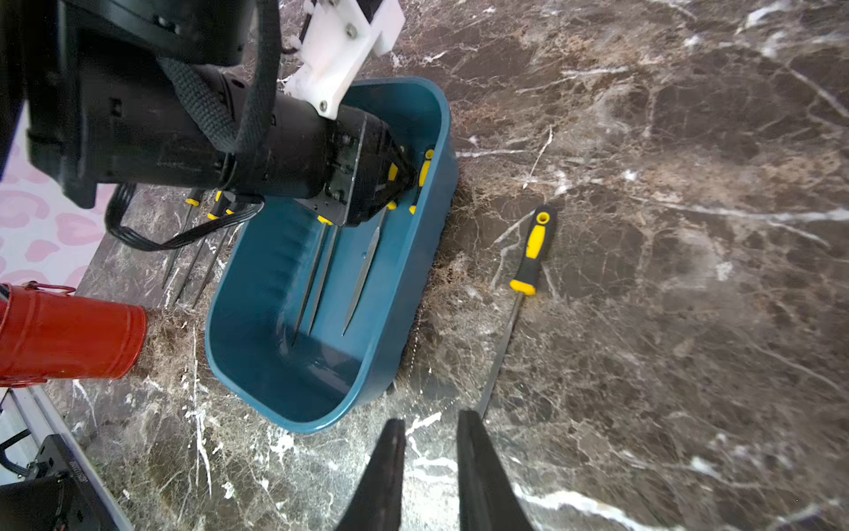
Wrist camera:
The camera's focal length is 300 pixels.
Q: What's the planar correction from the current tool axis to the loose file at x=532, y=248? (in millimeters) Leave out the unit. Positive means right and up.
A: 71, 6
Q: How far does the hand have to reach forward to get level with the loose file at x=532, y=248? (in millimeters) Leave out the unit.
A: 129
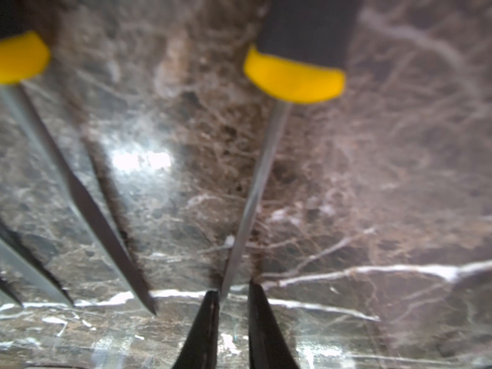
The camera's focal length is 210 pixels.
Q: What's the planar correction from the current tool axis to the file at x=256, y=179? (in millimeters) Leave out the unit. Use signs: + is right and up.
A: 4, 62
